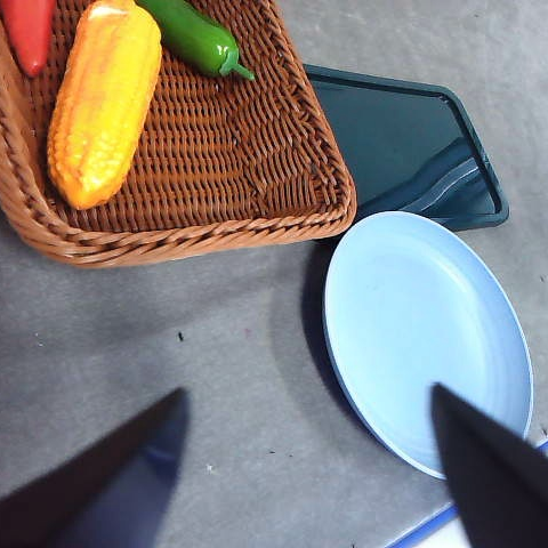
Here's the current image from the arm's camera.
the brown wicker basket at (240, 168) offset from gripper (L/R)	49 millimeters left
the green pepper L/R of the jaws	left
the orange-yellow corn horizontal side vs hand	left
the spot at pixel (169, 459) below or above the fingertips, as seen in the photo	below
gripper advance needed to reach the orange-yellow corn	183 millimeters
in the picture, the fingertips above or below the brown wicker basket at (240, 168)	below
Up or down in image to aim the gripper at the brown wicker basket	up
